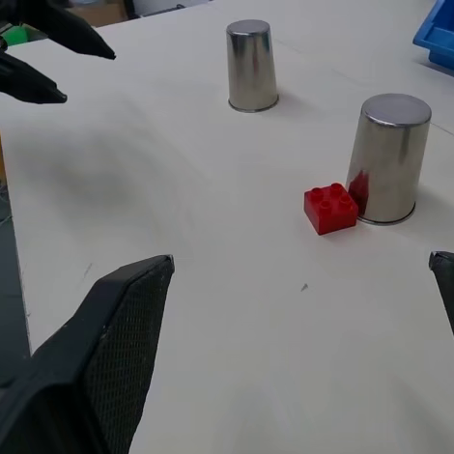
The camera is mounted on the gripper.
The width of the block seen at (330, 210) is 4 centimetres.
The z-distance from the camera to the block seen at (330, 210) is 27 centimetres.
